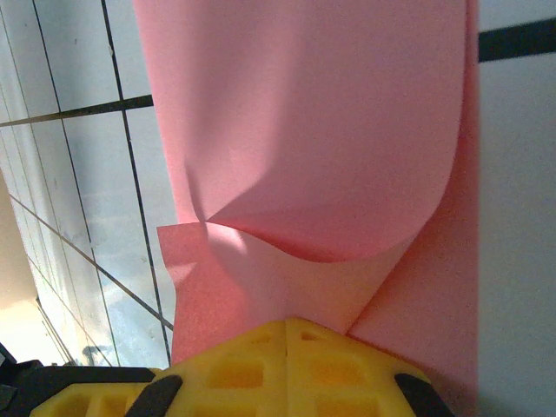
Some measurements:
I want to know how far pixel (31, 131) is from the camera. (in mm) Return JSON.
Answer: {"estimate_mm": 283}
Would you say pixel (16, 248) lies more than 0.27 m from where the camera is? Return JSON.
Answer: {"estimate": true}
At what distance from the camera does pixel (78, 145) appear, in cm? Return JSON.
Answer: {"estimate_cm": 19.7}
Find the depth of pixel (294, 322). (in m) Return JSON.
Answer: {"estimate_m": 0.086}
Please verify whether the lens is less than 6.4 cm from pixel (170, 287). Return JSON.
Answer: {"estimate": false}
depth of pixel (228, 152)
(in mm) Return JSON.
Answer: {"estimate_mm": 95}
